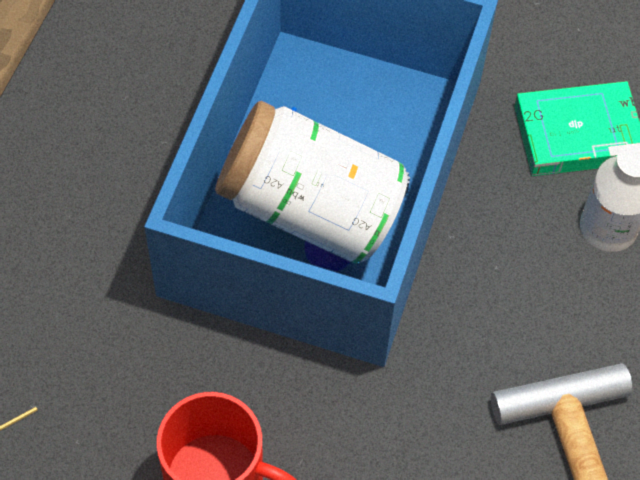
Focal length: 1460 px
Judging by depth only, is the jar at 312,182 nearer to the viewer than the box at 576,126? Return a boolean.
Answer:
True
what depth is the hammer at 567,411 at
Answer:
1.16 m
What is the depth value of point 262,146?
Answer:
1.11 m
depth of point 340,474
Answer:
1.15 m
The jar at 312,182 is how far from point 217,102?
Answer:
0.13 m
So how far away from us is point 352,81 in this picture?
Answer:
1.33 m
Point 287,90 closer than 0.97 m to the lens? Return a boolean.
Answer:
False
